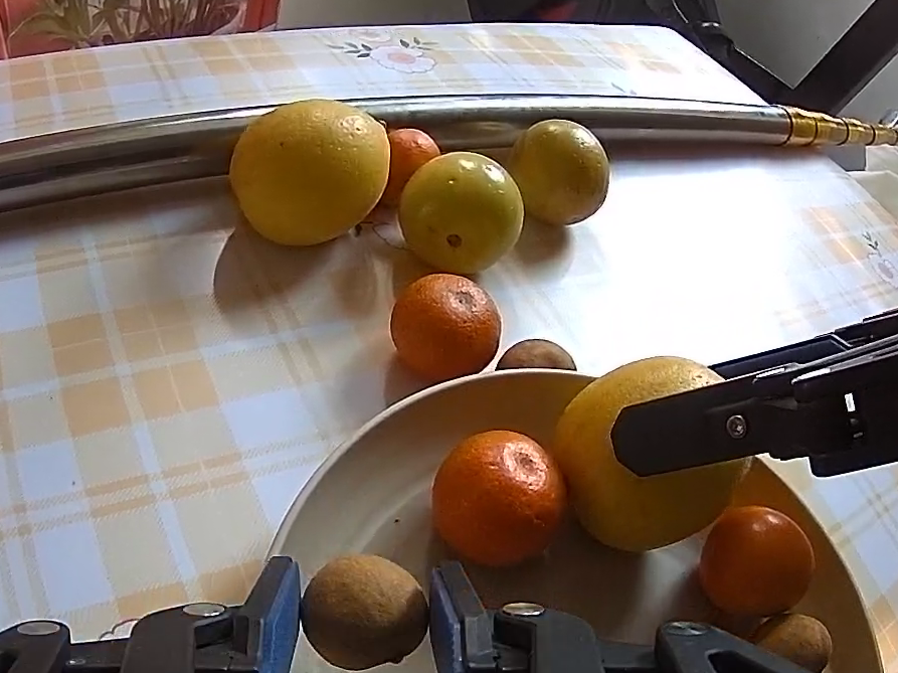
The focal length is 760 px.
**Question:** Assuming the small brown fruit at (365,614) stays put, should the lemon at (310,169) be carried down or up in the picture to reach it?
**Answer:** down

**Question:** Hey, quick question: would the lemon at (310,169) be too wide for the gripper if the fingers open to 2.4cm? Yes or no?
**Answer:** Yes

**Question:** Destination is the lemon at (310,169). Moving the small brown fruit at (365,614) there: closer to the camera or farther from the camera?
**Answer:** farther

